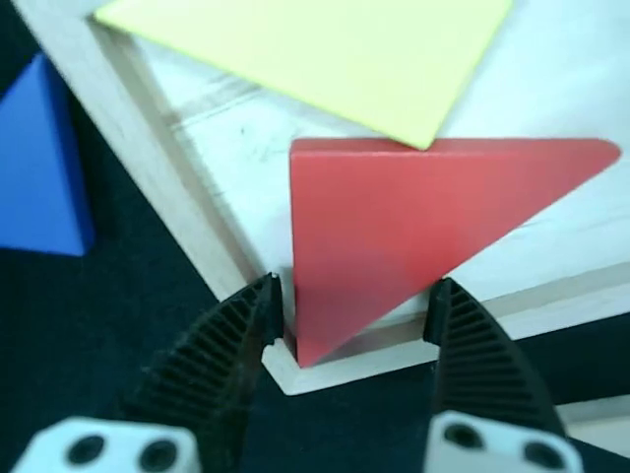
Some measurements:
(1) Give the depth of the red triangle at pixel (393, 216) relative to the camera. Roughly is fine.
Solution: Around 118 millimetres.
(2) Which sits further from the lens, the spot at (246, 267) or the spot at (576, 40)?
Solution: The spot at (246, 267) is farther.
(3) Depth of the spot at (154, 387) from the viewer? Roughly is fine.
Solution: Roughly 89 millimetres.
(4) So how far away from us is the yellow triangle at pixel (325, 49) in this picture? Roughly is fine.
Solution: I'd estimate 95 millimetres.
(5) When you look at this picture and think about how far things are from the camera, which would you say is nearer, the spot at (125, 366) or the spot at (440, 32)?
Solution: The closer one is the spot at (440, 32).
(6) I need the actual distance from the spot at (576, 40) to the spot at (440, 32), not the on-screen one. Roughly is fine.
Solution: It's about 31 millimetres.
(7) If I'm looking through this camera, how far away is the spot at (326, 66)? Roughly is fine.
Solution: Roughly 97 millimetres.
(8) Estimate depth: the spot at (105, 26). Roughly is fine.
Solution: Close to 98 millimetres.
